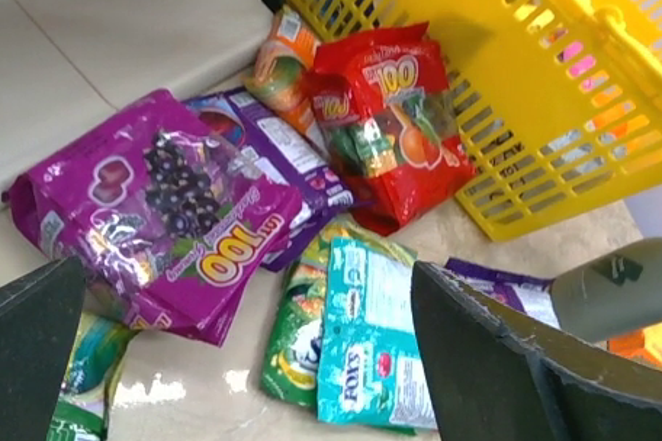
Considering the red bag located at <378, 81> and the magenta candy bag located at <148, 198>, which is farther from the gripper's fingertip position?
The red bag.
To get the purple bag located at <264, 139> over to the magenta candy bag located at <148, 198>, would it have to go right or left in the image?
Left.
